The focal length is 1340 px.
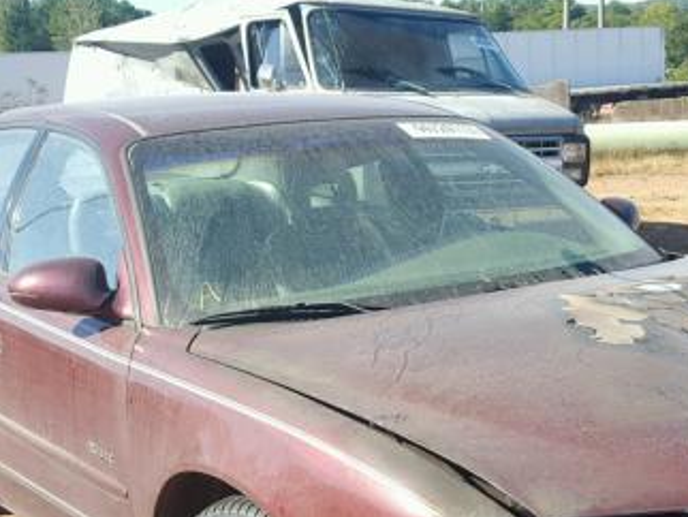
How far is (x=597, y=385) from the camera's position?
9.32ft

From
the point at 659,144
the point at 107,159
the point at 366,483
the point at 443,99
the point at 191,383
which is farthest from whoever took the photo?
the point at 659,144

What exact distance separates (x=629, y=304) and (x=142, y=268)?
1.28m

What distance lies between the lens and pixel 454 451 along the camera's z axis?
2.61 metres

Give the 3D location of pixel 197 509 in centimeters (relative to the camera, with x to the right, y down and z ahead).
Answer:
(-36, 62, 330)

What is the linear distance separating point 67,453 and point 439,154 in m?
1.43

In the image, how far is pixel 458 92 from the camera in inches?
424

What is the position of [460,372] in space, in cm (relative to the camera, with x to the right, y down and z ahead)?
(26, 25, 293)

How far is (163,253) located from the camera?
3627 millimetres

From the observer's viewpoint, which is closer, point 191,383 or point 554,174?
point 191,383

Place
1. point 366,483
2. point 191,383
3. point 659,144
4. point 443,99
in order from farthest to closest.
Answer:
point 659,144, point 443,99, point 191,383, point 366,483

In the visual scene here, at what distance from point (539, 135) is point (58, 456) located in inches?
283

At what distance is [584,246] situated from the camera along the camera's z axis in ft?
13.1

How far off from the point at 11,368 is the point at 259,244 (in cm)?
92

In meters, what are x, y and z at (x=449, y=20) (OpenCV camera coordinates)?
(0.91, -2.04, 11.61)

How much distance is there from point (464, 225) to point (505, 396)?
47.3 inches

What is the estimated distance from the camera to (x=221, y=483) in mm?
3163

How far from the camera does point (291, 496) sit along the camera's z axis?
9.11 feet

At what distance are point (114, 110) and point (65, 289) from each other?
2.92 ft

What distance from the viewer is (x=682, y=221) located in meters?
13.1

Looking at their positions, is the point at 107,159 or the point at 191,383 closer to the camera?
the point at 191,383

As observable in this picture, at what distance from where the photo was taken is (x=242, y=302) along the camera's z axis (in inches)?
138

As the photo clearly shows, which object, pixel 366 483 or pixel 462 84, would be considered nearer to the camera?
pixel 366 483
